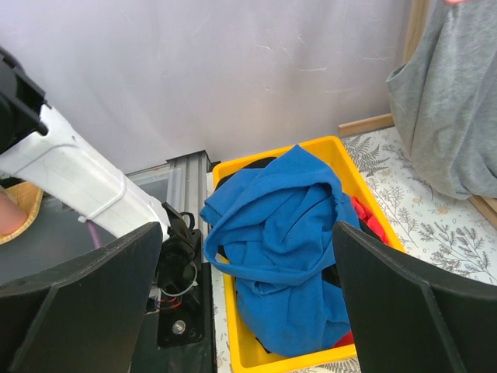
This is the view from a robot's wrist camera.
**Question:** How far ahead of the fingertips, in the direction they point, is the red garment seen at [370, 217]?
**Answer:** 171mm

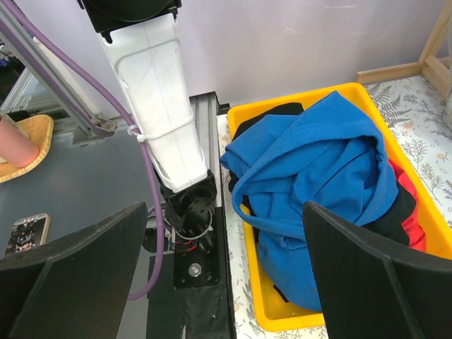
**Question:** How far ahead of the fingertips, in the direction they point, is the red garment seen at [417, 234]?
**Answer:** 84mm

